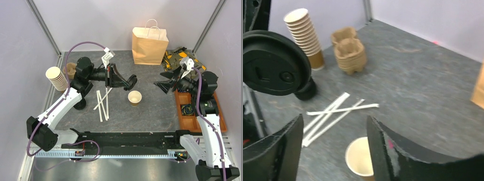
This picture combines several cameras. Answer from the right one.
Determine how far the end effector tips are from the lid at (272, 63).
The fingertips are 10 cm from the lid at (272, 63).
